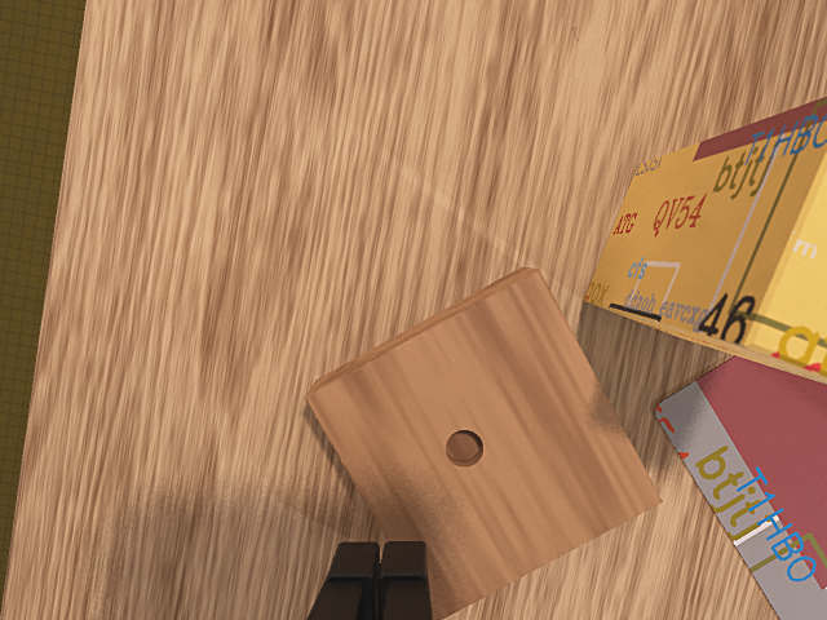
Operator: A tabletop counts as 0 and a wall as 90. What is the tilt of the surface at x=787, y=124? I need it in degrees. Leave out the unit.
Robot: 90
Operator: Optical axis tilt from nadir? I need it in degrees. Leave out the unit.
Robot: 5
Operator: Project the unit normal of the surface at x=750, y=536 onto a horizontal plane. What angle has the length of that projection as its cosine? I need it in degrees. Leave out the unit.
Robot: 90
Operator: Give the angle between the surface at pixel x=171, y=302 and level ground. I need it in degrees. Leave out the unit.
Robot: 0
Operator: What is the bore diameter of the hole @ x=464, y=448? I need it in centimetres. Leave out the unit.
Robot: 1.0
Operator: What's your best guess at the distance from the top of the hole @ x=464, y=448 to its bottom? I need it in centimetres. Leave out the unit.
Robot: 0.6
